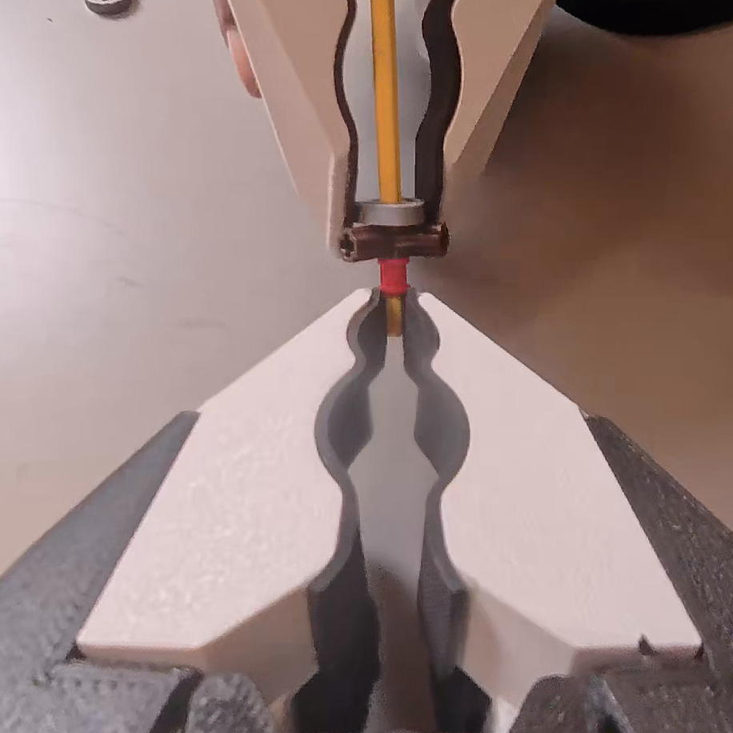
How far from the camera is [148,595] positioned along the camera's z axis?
0.071 metres

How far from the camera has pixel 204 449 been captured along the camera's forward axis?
90 millimetres

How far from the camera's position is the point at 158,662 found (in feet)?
0.215

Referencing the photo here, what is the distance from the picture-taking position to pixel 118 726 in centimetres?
6.0

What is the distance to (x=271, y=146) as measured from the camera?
0.199 m

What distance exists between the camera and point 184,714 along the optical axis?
0.202ft

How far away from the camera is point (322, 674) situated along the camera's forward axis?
145 mm

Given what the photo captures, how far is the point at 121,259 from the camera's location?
0.181 meters

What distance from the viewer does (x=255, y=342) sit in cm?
17.4
